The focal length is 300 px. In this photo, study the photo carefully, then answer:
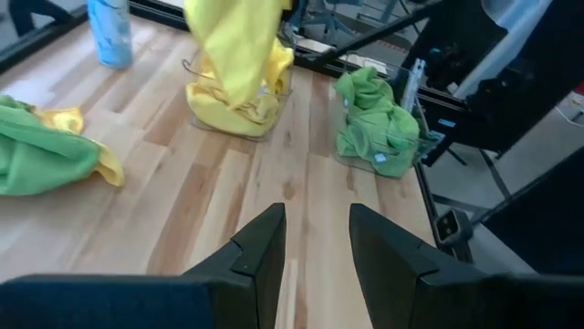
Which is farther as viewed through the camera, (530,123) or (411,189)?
(530,123)

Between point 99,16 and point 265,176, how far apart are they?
0.37 meters

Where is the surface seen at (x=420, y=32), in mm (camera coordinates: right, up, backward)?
(292, 311, -678)

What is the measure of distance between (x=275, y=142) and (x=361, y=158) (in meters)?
0.17

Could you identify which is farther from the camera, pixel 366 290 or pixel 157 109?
pixel 157 109

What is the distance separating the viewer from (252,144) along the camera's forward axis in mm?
509

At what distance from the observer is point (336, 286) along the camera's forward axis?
380mm

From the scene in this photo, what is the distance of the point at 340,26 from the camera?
10.775 feet

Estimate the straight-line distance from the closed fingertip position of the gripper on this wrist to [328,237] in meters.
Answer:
0.33

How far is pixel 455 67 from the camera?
301.6cm

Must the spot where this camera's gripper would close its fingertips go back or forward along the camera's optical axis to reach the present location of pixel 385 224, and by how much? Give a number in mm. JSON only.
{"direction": "back", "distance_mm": 23}

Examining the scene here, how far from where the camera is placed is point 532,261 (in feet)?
5.39

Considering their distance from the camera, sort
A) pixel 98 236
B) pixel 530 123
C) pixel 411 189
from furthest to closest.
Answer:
pixel 530 123, pixel 411 189, pixel 98 236

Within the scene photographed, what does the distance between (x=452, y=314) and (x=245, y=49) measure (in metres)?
0.38

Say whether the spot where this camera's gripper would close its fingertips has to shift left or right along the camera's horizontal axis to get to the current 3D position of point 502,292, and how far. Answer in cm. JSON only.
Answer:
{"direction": "right", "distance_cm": 1.8}

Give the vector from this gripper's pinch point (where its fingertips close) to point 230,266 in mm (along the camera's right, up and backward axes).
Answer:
(-23, -2, 48)

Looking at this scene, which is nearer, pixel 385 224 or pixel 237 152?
pixel 385 224

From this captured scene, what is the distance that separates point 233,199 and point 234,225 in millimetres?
42

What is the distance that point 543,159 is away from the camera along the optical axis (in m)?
2.80

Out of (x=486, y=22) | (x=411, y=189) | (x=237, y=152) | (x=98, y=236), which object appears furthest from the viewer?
(x=486, y=22)

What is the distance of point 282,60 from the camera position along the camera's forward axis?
54.4cm

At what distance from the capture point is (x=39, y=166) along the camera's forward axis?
0.32 meters

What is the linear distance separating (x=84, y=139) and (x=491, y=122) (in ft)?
3.11

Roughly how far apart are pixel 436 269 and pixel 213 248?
1.119 feet

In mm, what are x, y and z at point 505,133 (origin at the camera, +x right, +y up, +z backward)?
(1714, 269, -2377)

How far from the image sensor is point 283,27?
2.399 ft

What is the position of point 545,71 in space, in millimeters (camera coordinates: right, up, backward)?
(1705, 646, -1985)
